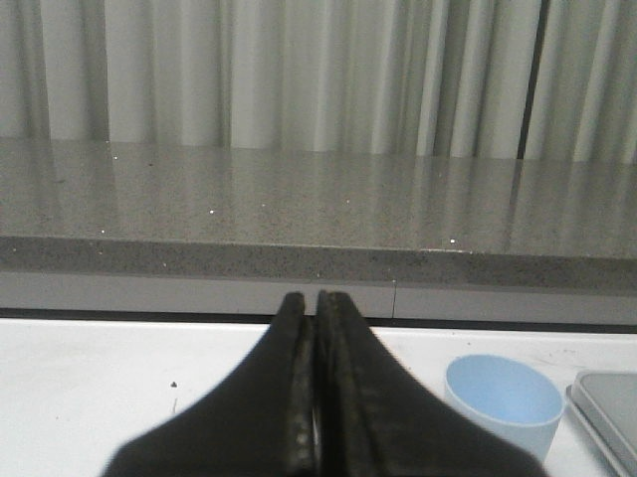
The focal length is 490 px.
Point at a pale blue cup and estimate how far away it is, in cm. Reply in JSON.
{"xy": [499, 392], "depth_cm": 36.7}
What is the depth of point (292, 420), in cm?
6.7
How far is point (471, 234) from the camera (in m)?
0.59
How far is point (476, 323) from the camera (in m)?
0.57
